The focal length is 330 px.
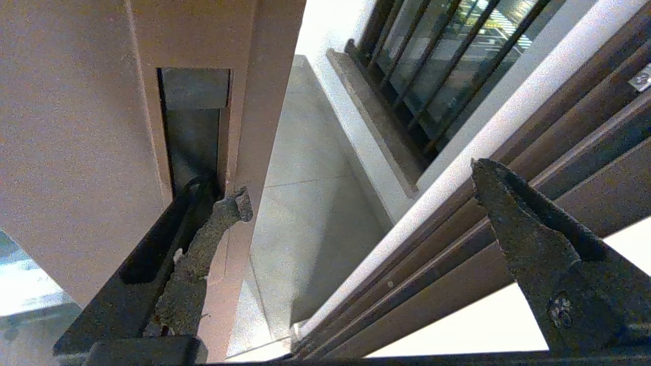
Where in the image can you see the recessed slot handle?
[196, 127]

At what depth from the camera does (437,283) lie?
1.423ft

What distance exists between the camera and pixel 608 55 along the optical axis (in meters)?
0.22

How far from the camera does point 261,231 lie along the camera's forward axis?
129.0 centimetres

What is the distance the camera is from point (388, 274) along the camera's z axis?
52.4cm

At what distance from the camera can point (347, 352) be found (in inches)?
29.01

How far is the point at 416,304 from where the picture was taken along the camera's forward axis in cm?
48.6

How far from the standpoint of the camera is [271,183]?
1411 millimetres
